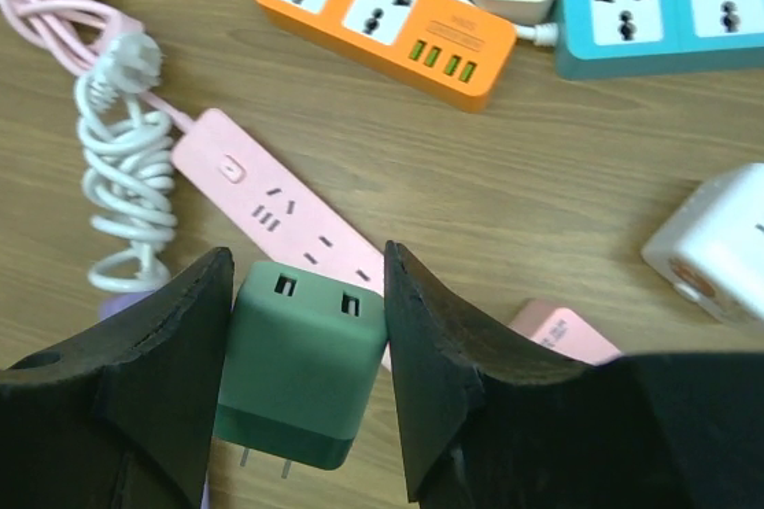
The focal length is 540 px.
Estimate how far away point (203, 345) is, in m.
0.11
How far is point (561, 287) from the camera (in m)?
0.30
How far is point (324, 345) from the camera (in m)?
0.14
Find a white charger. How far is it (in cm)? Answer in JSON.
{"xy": [707, 250], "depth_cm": 24.1}
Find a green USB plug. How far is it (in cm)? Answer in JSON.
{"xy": [307, 332], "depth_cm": 13.5}
